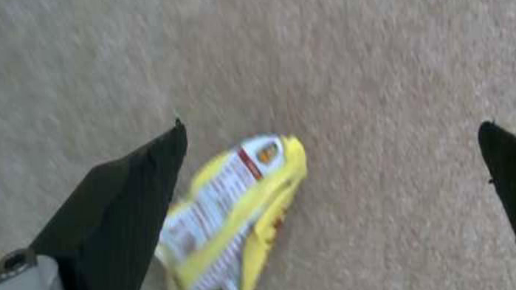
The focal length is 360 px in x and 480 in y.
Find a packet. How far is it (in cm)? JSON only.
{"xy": [235, 227], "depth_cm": 21.4}
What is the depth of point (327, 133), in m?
0.239
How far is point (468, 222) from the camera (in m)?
0.240
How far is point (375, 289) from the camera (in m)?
0.229
